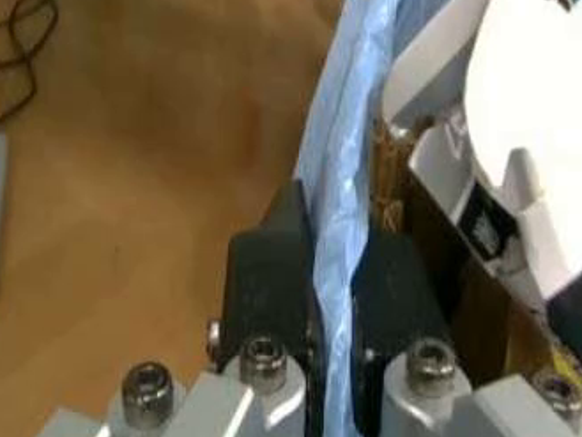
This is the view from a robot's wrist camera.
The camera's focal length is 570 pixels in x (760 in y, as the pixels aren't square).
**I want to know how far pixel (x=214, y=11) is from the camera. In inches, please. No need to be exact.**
roughly 57 in

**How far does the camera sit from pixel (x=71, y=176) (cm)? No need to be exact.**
roughly 109 cm

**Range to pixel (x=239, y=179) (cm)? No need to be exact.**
roughly 122 cm

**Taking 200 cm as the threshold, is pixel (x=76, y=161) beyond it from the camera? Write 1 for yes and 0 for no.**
0

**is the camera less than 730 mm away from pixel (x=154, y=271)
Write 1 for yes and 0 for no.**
0

